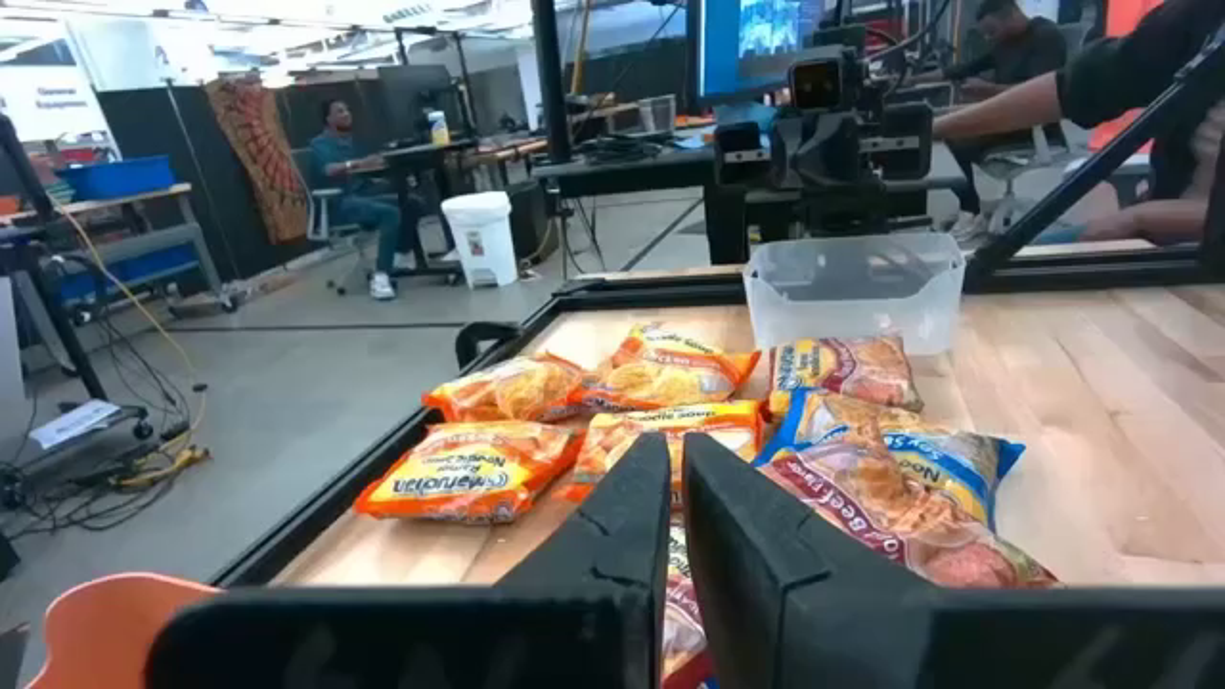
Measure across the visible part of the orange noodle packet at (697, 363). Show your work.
Real span ≈ 14.1 cm
Edge pixels: (598, 369), (757, 360)
Span in the image = √((757 − 598)² + (369 − 360)²) = 159 px
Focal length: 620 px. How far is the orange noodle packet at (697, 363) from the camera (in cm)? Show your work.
Distance = focal length × real span ÷ span in the image = 620 × 14.1 ÷ 159 = 55.0 cm
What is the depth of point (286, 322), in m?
4.179
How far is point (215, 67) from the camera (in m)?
4.972
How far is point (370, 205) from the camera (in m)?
4.168
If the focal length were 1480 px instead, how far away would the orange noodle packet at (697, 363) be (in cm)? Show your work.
Distance = focal length × real span ÷ span in the image = 1480 × 14.1 ÷ 159 = 131.2 cm
